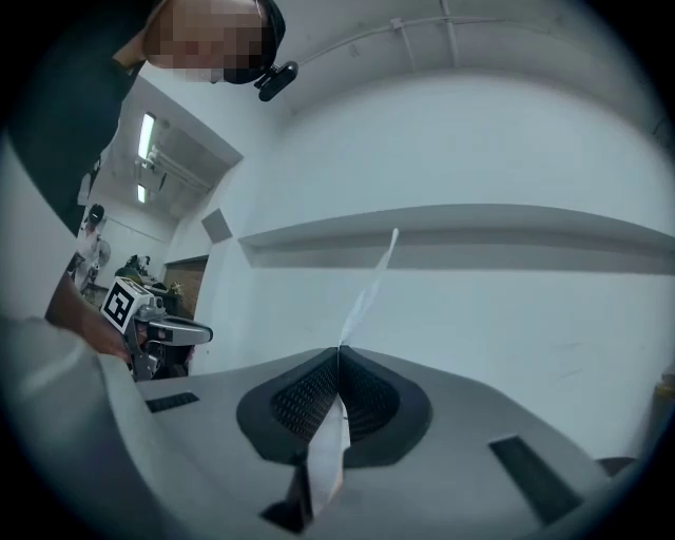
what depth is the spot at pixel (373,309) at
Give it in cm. 57.8 cm
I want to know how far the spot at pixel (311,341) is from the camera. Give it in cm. 65.4 cm
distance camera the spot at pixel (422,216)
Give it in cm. 49.2 cm
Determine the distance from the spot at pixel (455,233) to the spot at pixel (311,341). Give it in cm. 72.5 cm
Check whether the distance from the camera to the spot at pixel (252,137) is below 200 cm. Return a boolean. true
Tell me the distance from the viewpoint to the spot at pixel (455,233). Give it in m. 0.515 m
